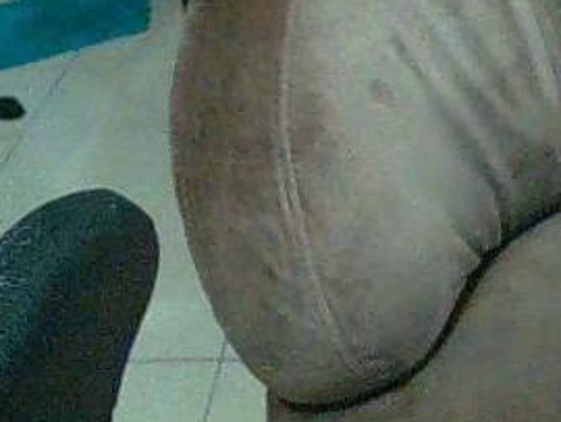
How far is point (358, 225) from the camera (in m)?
0.482

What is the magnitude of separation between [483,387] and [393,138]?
6.63 inches

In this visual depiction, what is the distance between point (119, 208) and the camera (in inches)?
3.65

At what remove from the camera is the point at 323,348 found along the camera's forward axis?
50.1 centimetres

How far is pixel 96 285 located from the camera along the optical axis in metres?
0.083

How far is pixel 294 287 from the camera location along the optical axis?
480 millimetres

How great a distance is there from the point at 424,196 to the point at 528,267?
12.5 cm

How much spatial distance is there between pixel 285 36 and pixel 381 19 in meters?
0.066

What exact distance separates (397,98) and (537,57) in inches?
4.99

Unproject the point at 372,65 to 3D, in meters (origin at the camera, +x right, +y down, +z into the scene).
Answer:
(0.055, -0.086, 0.496)

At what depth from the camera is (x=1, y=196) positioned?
4.455 ft

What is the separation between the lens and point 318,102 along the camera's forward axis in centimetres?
47.4

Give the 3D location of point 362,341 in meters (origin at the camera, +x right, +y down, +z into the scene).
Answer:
(0.050, 0.078, 0.505)

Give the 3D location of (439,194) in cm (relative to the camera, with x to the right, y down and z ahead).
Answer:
(10.3, -1.0, 53.9)

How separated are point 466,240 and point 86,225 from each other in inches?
20.08

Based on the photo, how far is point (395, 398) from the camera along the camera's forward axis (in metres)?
0.542

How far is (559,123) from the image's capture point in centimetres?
59.1
